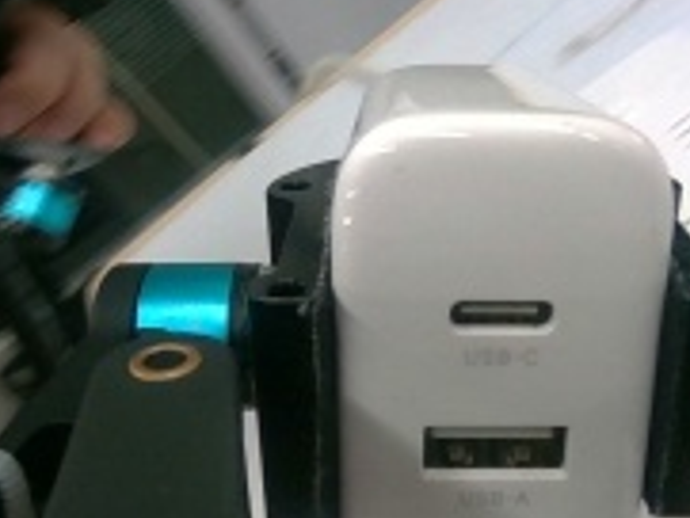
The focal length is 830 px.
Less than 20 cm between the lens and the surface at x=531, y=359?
yes

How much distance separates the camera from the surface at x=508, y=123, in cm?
7.4 cm

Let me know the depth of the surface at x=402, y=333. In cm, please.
7.9 cm

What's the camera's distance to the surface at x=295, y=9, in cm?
180.5 cm

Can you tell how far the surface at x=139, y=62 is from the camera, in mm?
1929 mm

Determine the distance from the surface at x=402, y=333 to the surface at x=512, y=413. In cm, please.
1.4 cm

